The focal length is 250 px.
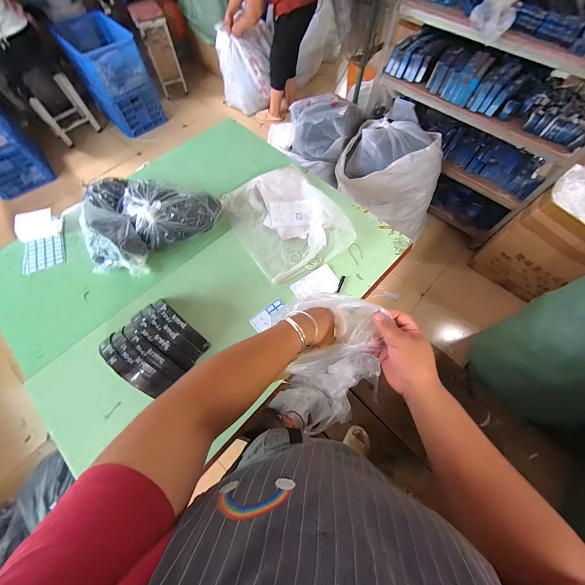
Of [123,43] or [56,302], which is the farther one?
[123,43]

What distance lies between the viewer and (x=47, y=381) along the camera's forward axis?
74.3 centimetres

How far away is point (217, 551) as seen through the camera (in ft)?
0.543

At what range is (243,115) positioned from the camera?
92.46 inches

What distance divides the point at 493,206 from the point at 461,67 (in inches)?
29.58

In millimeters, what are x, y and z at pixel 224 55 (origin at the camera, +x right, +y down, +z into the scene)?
(-533, -1868, 2004)

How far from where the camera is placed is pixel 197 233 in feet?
2.968

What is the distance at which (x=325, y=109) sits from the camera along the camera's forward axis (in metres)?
1.500

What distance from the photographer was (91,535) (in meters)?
0.165

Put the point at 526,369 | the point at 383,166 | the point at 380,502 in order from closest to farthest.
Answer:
the point at 380,502 → the point at 526,369 → the point at 383,166

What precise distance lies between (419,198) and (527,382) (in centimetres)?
107.0

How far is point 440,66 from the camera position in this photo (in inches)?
48.23

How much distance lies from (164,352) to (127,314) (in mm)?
263

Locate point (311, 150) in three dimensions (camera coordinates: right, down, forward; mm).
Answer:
(121, -896, 1600)

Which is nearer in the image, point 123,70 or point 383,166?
point 383,166

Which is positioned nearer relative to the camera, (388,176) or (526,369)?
(526,369)

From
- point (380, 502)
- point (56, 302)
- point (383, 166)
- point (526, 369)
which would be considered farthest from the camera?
point (383, 166)

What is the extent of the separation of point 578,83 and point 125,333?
2214mm

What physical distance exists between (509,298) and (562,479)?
112.3 centimetres

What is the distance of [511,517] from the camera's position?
249 mm

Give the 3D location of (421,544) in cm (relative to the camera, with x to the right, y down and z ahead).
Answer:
(9.2, 18.0, 18.2)

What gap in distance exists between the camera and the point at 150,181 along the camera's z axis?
83.2 centimetres

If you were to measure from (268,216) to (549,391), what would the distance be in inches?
53.85
